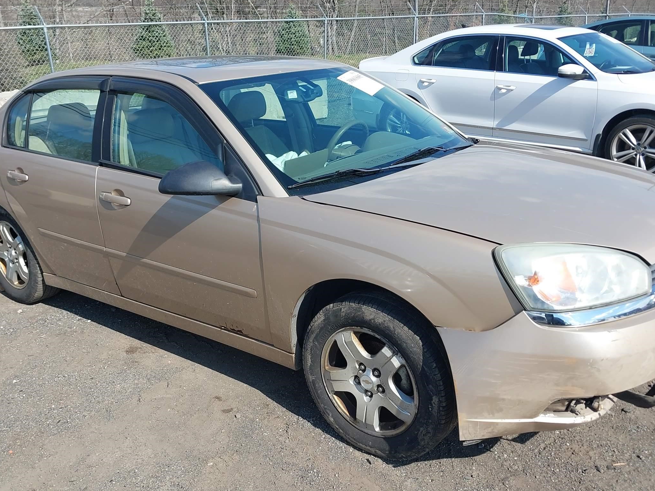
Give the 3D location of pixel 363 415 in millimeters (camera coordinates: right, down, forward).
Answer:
(160, 764, 2977)

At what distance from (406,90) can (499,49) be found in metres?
1.24

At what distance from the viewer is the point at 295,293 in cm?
302

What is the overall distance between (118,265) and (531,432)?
2.40 meters

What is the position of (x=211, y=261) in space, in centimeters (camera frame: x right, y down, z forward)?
(-58, 8, 331)

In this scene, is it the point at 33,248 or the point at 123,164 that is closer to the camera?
the point at 123,164

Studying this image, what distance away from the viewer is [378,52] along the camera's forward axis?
63.1ft

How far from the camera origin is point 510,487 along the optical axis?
9.07 feet

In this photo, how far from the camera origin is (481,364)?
2514 mm

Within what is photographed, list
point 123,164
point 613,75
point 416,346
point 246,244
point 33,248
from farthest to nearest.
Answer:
point 613,75
point 33,248
point 123,164
point 246,244
point 416,346

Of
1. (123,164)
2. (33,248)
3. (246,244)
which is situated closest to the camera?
(246,244)

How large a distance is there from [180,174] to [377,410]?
140 centimetres

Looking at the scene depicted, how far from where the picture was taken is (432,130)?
157 inches

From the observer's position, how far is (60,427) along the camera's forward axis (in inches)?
132

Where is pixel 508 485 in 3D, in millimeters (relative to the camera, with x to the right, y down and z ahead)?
(755, 1003, 2781)

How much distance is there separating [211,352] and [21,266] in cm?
169

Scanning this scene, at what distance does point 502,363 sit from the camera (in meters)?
2.48

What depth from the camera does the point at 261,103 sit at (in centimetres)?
355

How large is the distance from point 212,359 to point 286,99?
1592mm

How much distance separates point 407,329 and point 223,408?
1.25 meters

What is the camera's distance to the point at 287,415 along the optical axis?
11.0 ft

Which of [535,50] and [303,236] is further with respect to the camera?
[535,50]

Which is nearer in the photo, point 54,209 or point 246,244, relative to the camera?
point 246,244
